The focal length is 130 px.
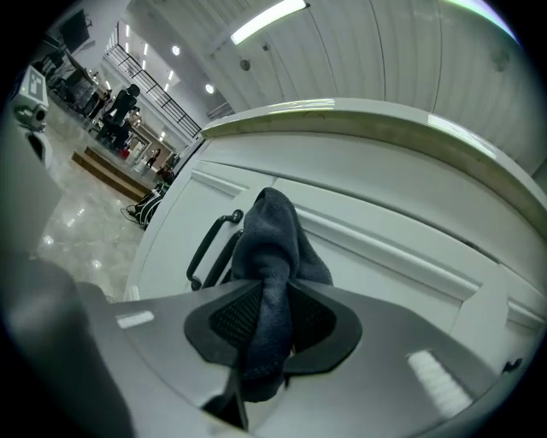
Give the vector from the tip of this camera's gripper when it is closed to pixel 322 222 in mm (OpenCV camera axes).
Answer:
(48, -47, 5)

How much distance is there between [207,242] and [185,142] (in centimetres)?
695.3

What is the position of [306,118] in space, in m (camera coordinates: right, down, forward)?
(0.041, -0.139, 0.155)

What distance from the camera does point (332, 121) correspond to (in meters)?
0.14

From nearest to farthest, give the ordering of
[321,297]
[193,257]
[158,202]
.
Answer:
[321,297] < [193,257] < [158,202]

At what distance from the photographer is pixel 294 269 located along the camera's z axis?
0.10 meters

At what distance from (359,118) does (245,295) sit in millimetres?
210

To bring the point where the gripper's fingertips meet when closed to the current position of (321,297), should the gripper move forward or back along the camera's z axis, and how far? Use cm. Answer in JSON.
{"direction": "back", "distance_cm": 3.7}

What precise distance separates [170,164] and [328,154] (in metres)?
6.22

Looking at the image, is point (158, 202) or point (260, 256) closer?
point (260, 256)

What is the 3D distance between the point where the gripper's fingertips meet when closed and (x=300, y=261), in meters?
0.03

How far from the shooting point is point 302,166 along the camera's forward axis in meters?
0.15

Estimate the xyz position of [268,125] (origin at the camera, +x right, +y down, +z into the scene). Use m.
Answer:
(-0.015, -0.160, 0.199)

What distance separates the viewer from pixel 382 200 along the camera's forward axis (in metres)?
0.10

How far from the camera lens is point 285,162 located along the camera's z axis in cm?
16.1

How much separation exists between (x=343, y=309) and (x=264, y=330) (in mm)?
68

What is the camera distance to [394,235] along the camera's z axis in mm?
82

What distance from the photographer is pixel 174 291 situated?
0.15 m

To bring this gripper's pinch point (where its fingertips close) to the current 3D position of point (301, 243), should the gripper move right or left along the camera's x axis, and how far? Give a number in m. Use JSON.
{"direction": "right", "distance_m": 0.028}

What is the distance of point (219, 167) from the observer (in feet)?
0.74

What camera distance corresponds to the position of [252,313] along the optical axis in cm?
8.4

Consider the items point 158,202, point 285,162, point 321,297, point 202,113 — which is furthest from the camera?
point 202,113

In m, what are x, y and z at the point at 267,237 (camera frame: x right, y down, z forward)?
(-0.008, 0.017, 0.103)

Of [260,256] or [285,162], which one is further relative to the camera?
[285,162]

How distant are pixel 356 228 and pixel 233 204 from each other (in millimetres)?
148

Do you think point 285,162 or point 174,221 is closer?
point 285,162

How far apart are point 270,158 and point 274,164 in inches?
0.67
